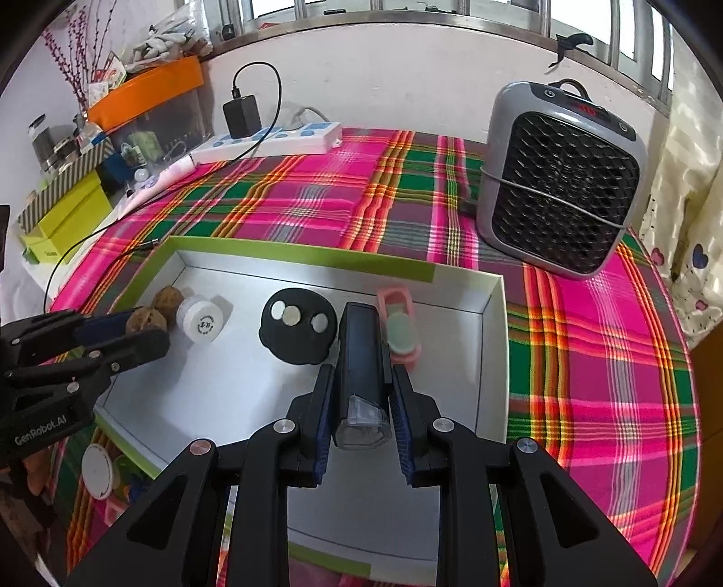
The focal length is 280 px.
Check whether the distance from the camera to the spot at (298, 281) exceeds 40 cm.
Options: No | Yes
No
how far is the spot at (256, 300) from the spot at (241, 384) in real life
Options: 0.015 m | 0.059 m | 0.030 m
0.059 m
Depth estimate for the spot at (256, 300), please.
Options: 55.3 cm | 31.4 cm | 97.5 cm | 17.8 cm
17.8 cm
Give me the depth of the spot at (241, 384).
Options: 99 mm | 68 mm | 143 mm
143 mm
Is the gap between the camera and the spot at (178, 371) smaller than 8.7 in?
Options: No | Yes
Yes
